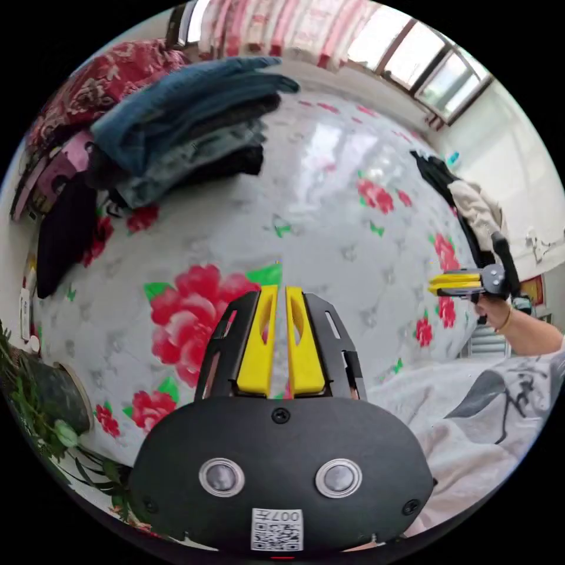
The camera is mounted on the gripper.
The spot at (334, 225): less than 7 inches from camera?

Nope.

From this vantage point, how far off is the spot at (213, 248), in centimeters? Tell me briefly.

The depth of the spot at (213, 248) is 26.3 centimeters.

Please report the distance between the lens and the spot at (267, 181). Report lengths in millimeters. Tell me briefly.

The distance from the camera to the spot at (267, 181) is 323 millimeters.

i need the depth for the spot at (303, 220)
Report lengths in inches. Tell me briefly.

The camera is separated from the spot at (303, 220) by 12.4 inches.

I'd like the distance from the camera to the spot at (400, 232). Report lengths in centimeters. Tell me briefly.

The spot at (400, 232) lies at roughly 37.7 centimeters from the camera.

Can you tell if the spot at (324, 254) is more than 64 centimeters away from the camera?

Nope.

